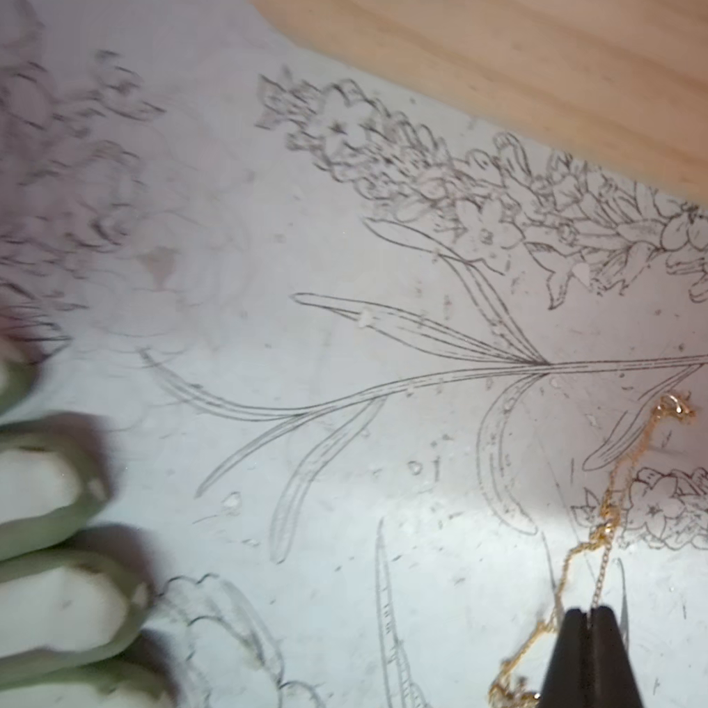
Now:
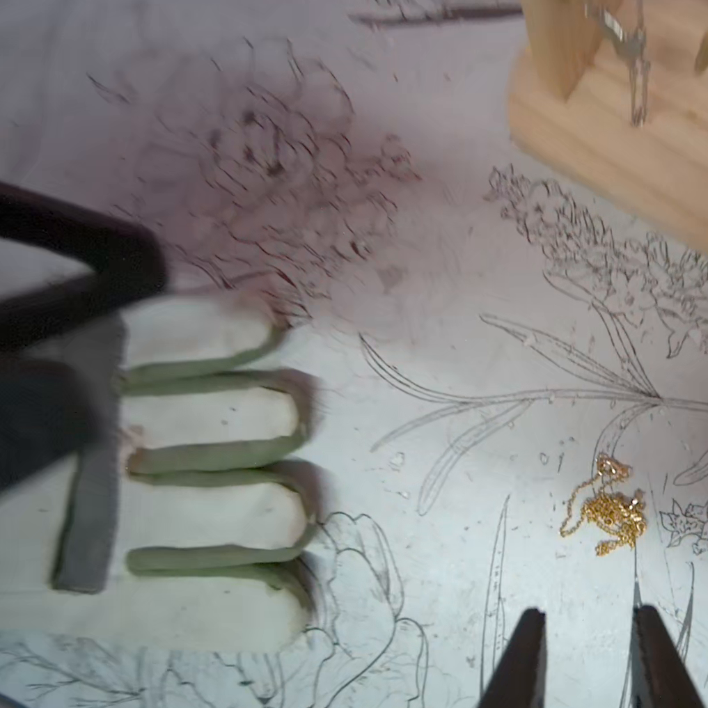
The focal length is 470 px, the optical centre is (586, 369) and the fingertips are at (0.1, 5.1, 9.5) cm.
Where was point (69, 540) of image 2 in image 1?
out of view
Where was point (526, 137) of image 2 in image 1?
[291, 20]
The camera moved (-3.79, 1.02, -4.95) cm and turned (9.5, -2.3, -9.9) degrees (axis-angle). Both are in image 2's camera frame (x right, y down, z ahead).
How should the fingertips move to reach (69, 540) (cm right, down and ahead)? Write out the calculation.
In image 1: out of view, so can't triangulate
Depth by eye ≈ 21.1 cm
Right of the camera ≈ -23.3 cm
Down from the camera ≈ 7.2 cm
Offset = (right, down, depth) - fingertips = (-23.3, 7.2, 21.1) - (0.1, 5.1, 9.5) = (-23.4, 2.1, 11.6) cm
Between the fingers? no
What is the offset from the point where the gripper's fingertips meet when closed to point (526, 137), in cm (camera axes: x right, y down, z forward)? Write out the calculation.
In image 1: (291, 20)
Lens distortion: small
Without the rotation = (291, 20) rotated by (-9.5, 2.3, 9.9) degrees = (395, 97)
Disparity in x = 395 - 526 = -131 px
Pixels from centre = 395 - 586 = -191 px
Depth = (focal length · move right - pixels from centre · move ahead) / disparity = (470 · (-3.79) - (-191) · (-4.95)) / (-131) = (-1781.3 - 945.45) / (-131) = -2726.75 / (-131) = 20.8 cm
Right of the camera ≈ -2.7 cm
Down from the camera ≈ -9.6 cm
Offset = (right, down, depth) - fingertips = (-2.7, -9.6, 20.8) - (0.1, 5.1, 9.5) = (-2.8, -14.7, 11.3) cm
Between the fingers? no
